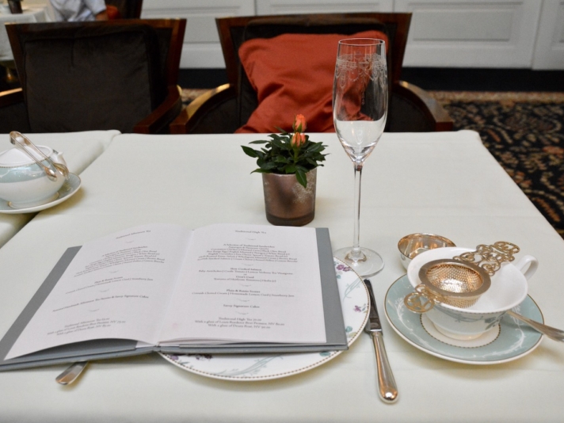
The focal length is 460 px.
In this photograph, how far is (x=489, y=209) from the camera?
66 centimetres

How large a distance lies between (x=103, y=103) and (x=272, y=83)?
0.61 metres

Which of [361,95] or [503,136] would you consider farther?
[503,136]

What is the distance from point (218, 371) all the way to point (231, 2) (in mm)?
3699

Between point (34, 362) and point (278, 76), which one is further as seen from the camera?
point (278, 76)

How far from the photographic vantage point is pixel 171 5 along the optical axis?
3697mm

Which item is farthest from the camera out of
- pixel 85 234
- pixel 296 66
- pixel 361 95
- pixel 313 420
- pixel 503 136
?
pixel 503 136

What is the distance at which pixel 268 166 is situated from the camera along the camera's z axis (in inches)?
24.5

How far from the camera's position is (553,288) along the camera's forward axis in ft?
1.62

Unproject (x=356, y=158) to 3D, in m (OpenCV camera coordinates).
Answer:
(0.09, -0.06, 0.55)

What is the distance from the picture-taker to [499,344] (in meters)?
0.41

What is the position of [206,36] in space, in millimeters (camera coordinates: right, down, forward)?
(-620, -1435, 3760)

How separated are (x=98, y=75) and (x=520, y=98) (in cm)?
258

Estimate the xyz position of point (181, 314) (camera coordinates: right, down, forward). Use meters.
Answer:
(-0.10, 0.10, 0.44)

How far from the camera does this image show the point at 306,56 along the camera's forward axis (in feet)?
4.43

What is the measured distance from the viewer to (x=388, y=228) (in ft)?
2.10

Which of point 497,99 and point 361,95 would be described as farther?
point 497,99

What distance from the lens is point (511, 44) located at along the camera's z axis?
3.42 m

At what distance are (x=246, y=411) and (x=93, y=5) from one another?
8.84 ft

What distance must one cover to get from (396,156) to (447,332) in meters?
0.50

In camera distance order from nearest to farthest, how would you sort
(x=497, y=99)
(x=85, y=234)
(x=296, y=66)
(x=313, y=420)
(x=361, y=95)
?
(x=313, y=420)
(x=361, y=95)
(x=85, y=234)
(x=296, y=66)
(x=497, y=99)

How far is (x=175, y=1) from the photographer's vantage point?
145 inches

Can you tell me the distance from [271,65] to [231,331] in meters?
1.09
